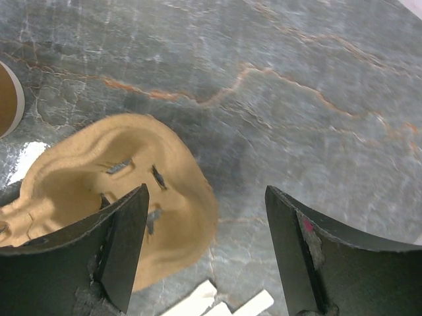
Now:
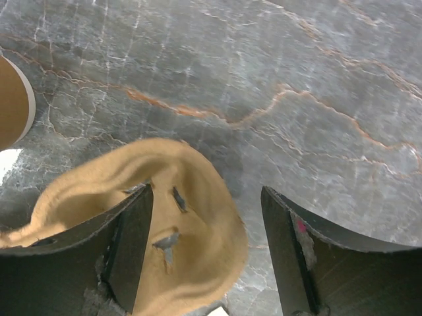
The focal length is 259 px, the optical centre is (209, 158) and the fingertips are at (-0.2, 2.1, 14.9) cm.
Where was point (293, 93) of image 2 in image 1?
[256, 71]
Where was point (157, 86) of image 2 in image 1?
[130, 74]
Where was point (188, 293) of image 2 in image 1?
[166, 258]
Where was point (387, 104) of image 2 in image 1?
[348, 75]
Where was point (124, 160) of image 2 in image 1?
[97, 135]
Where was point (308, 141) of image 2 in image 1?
[276, 115]
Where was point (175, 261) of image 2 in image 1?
[156, 232]
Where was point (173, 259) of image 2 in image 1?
[154, 230]
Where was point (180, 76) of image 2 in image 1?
[150, 63]
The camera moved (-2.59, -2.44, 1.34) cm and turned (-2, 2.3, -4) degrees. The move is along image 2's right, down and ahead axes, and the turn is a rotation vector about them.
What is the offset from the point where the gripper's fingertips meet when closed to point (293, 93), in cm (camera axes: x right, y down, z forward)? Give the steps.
Match in image 1: (256, 71)
Lens distortion: small
With the camera's turn undone = (256, 71) rotated by (2, -2.3, 4) degrees = (252, 65)
Parallax in x = 252 - 293 = -41 px
Pixels from centre = 252 - 209 = 43 px
Depth = (focal length * move right - pixels from centre * move ahead) / parallax = (259 * (-2.59) - 43 * 1.34) / (-41) = (-670.81 - 57.62) / (-41) = -728.43 / (-41) = 17.8 cm
Right of the camera = (x - centre x) * depth / focal length = (293 - 209) * 17.8 / 259 = 5.8 cm
Down from the camera = (y - centre y) * depth / focal length = (93 - 158) * 17.8 / 259 = -4.5 cm
From the fingertips = (right, down, depth) - fingertips = (5.8, -4.5, 17.8) - (-0.2, 2.1, 14.9) = (6.0, -6.6, 2.9) cm
Between the fingers? no
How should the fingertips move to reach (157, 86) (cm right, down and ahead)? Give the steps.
Match in image 1: (130, 74)
Lens distortion: small
With the camera's turn undone = (130, 74) rotated by (2, -2.3, 4) degrees = (124, 57)
Parallax in x = 124 - 157 = -33 px
Pixels from centre = 124 - 209 = -85 px
Depth = (focal length * move right - pixels from centre * move ahead) / parallax = (259 * (-2.59) - (-85) * 1.34) / (-33) = (-670.81 - (-113.9)) / (-33) = -556.91 / (-33) = 16.9 cm
Right of the camera = (x - centre x) * depth / focal length = (157 - 209) * 16.9 / 259 = -3.4 cm
Down from the camera = (y - centre y) * depth / focal length = (86 - 158) * 16.9 / 259 = -4.7 cm
From the fingertips = (right, down, depth) - fingertips = (-3.4, -4.7, 16.9) - (-0.2, 2.1, 14.9) = (-3.2, -6.8, 2.0) cm
Between the fingers? no
